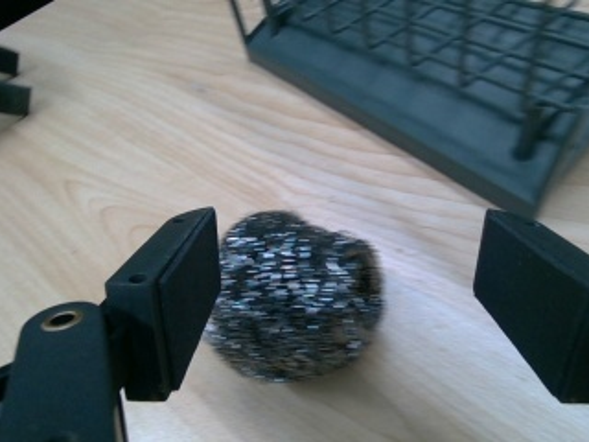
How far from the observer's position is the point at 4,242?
0.239 m

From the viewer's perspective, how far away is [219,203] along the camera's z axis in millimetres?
216

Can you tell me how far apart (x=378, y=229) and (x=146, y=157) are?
0.516ft

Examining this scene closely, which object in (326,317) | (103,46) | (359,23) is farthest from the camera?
(103,46)

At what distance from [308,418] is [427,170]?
12.5 cm

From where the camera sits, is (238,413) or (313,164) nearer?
(238,413)

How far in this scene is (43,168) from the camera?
10.88 inches

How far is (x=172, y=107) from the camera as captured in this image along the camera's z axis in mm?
284

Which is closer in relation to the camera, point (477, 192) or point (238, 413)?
point (238, 413)

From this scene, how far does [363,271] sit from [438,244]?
63 millimetres

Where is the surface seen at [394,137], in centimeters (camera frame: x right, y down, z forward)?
(5.2, -4.3, 20.5)

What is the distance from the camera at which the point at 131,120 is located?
28.7 centimetres

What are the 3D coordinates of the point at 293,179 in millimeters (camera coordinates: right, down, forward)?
(0, -22, 213)

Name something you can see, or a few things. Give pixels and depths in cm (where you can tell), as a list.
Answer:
- steel-wool scourer (295, 295): 11.3 cm
- dark wire basket (479, 91)

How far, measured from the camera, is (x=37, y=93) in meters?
0.349

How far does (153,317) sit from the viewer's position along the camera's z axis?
0.069 m

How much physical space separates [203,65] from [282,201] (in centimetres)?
16.5

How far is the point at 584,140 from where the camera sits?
154 mm
